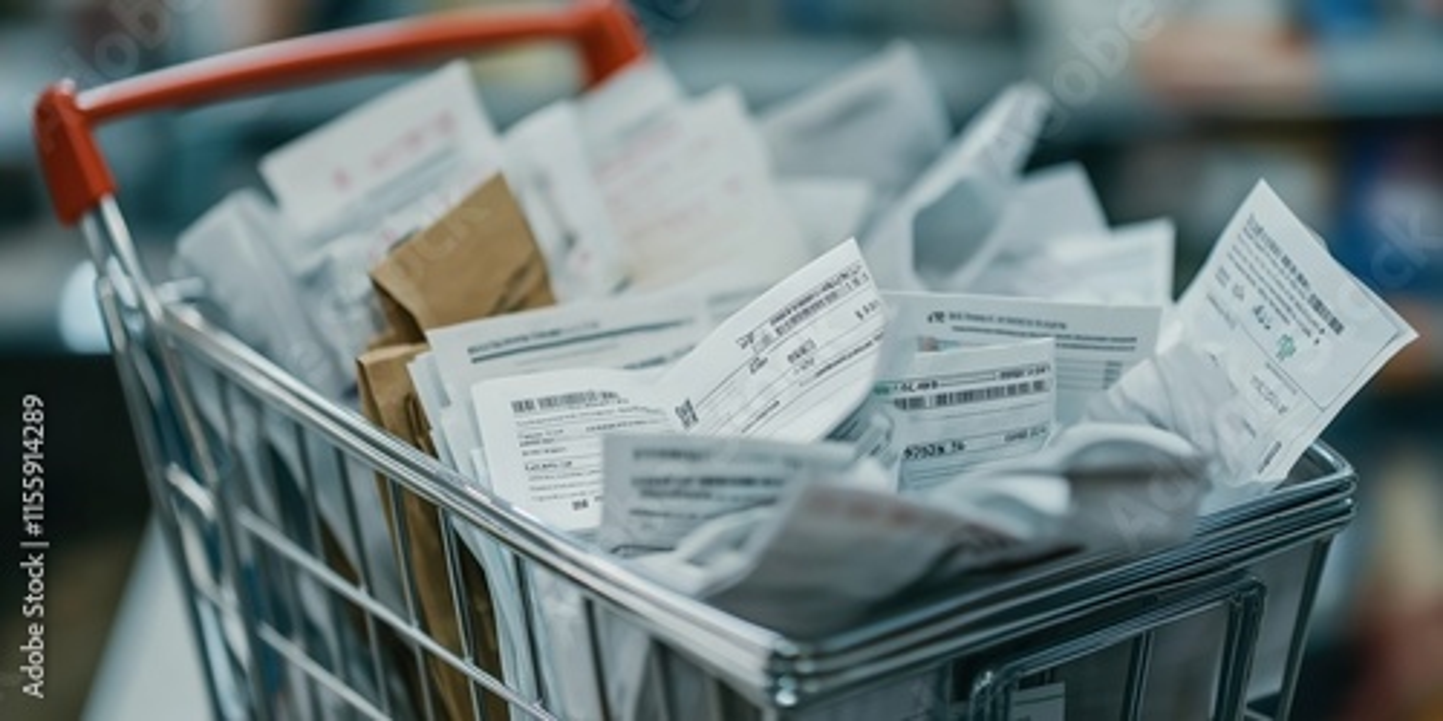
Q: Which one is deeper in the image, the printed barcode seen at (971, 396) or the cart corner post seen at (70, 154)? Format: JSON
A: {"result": "cart corner post"}
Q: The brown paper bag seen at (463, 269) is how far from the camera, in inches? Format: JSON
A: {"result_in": 57}
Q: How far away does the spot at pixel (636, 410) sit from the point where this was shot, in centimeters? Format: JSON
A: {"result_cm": 129}
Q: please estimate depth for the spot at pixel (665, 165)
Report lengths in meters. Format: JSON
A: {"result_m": 1.63}
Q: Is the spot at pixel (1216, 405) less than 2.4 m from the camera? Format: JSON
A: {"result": true}
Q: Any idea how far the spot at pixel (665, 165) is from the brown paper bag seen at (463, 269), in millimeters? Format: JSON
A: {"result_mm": 216}
